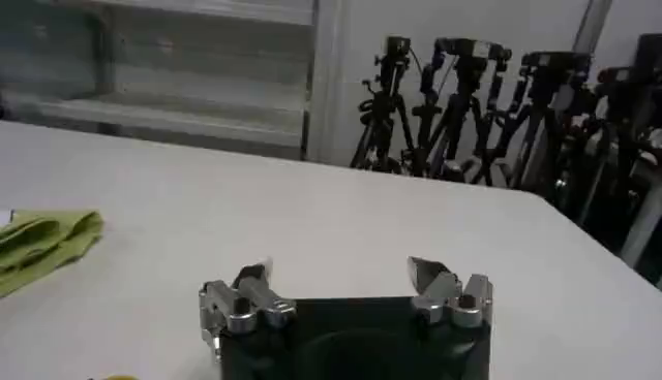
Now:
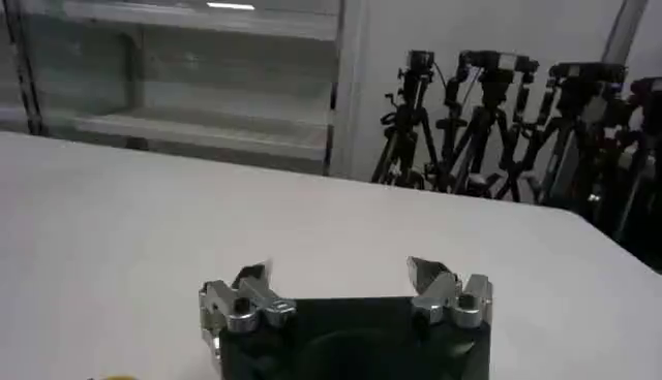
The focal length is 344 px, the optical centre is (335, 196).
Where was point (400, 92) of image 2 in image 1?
[378, 79]
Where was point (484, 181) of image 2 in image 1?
[459, 167]
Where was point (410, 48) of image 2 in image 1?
[387, 34]
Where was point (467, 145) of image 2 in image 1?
[442, 132]
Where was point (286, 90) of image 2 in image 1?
[263, 76]
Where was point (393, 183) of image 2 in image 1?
[371, 169]
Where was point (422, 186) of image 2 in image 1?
[399, 172]
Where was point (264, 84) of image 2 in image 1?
[240, 69]
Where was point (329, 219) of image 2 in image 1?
[300, 203]
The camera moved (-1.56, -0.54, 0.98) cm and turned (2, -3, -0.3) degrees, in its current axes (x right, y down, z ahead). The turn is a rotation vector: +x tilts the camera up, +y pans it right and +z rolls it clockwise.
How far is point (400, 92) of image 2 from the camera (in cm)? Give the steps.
Match in image 1: (378, 79)
Lens distortion: small
Corrected for the turn = (378, 79) rotated by (-2, 3, 0.3) degrees = (396, 92)
Shift in x = 396 − 400 = -4 px, too small to triangulate
Depth by eye ≈ 119.9 cm
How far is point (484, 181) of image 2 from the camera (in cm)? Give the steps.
Match in image 1: (459, 167)
Lens distortion: small
Corrected for the turn = (459, 167) rotated by (-2, 3, 0.3) degrees = (480, 179)
Shift in x = 480 − 484 = -4 px, too small to triangulate
Depth by eye ≈ 126.3 cm
